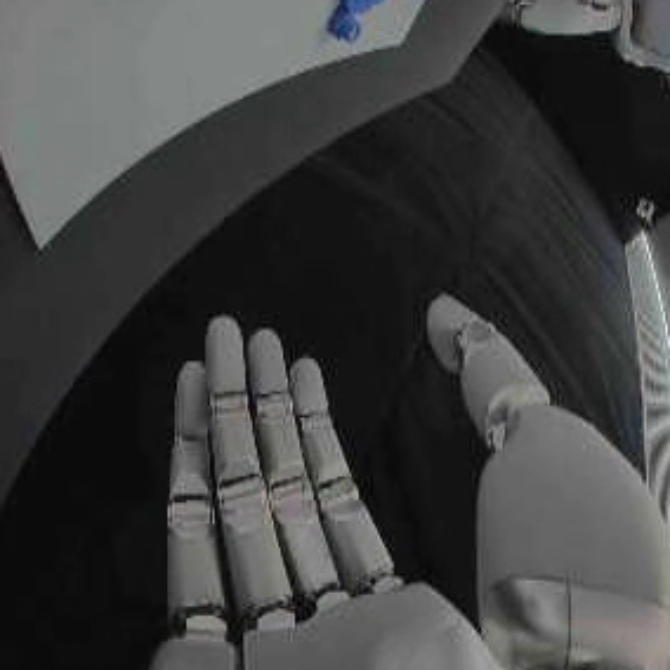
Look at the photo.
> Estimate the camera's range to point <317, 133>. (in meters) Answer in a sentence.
From the lens, point <317, 133> is about 0.359m away.
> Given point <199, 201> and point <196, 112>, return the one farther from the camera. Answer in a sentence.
Measured from the camera, the farther of point <199, 201> and point <196, 112> is point <199, 201>.
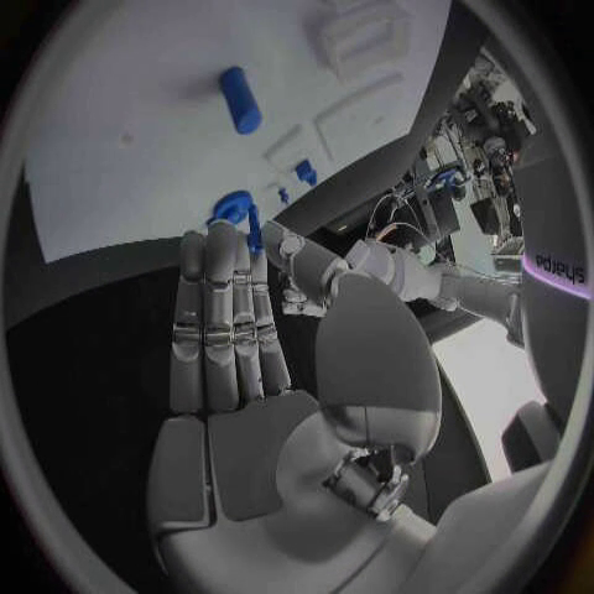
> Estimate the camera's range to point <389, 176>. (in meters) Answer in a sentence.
From the lens, point <389, 176> is about 0.427m away.
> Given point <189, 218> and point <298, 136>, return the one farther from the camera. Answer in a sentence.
Measured from the camera, the farther of point <189, 218> and point <298, 136> is point <189, 218>.
